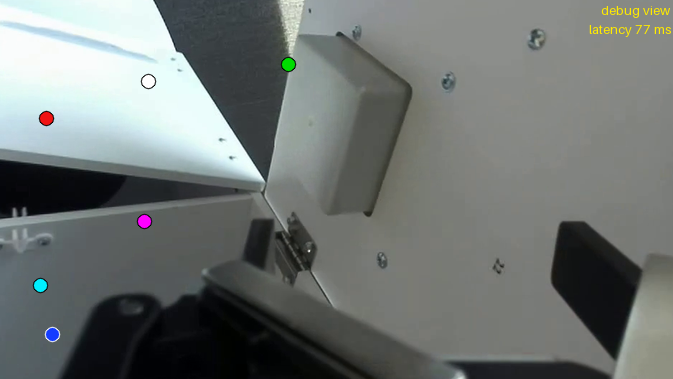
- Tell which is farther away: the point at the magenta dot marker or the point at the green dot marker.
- the point at the green dot marker
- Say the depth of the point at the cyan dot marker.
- 0.39 metres
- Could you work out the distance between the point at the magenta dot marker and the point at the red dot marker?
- 0.11 metres
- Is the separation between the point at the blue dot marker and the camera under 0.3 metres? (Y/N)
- N
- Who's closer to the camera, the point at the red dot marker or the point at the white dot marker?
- the point at the red dot marker
